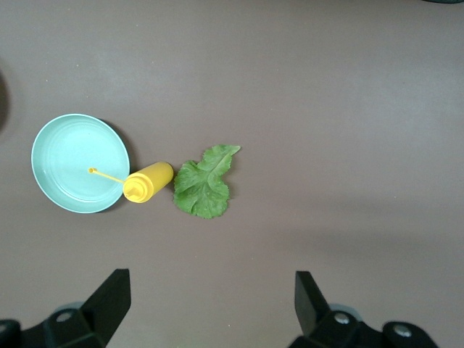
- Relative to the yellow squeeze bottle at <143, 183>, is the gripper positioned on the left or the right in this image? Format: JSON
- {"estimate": "right"}
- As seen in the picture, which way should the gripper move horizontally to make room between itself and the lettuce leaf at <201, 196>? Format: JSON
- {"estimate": "right"}
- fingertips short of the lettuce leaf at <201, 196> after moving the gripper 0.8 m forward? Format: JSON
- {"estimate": false}
